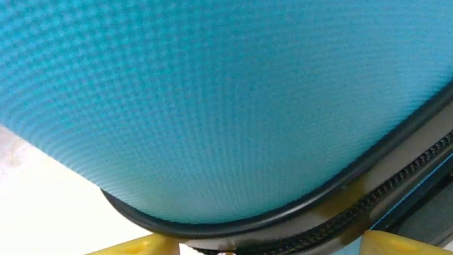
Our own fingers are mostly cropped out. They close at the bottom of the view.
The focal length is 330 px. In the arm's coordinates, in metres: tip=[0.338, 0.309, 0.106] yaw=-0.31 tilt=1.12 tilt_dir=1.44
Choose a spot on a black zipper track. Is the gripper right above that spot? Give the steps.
Black zipper track: at (322, 232)
Spot straight below the gripper: (268, 247)
Gap right in the image ≈ 0.017 m
Gap up in the image ≈ -0.002 m
Image right, in the arm's axes = (cos(yaw), sin(yaw)) = (cos(-0.31), sin(-0.31)) = (0.952, -0.305)
Image up, in the arm's axes = (-sin(yaw), cos(yaw)) = (0.305, 0.952)
Move = gap right * image right + gap up * image up = 0.017 * (0.952, -0.305) + (-0.002) * (0.305, 0.952) = (0.016, -0.007) m
Target = tip + move = (0.338, 0.309) + (0.016, -0.007) = (0.354, 0.302) m
Length of the move = sqrt(0.016^2 + (-0.007)^2) = 0.017 m
Lined up (within 0.02 m)? 0.017 < 0.02, so yes
